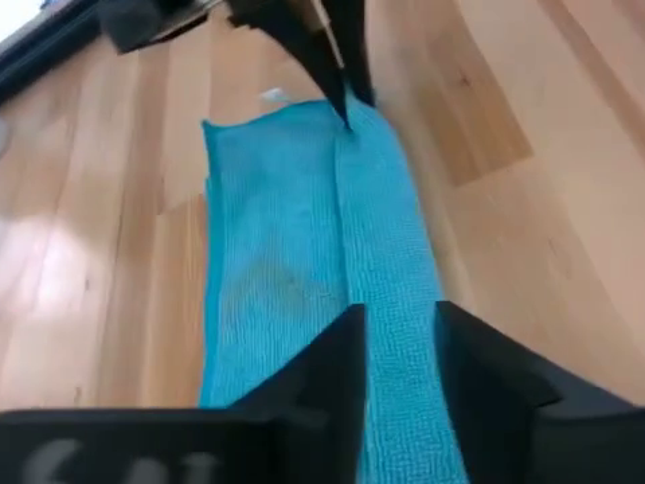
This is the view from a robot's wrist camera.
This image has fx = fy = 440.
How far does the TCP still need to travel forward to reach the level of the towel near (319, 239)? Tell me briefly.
It's 98 mm.
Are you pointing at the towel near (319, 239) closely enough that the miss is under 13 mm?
no
